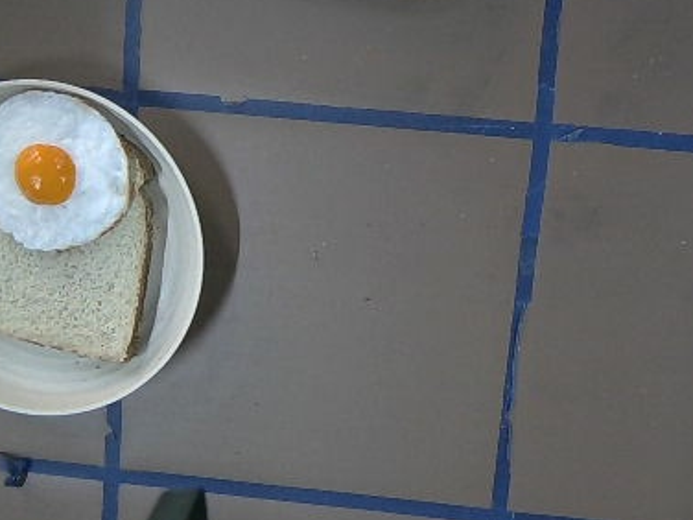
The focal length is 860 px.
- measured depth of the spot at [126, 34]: 507 millimetres
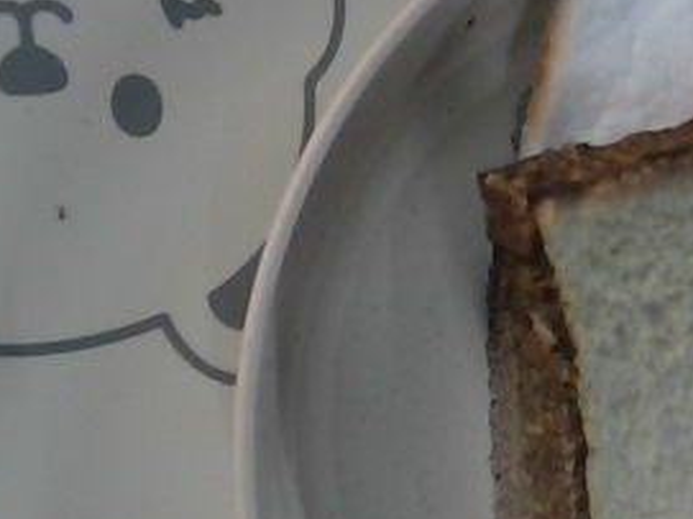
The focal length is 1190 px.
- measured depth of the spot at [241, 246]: 206 millimetres
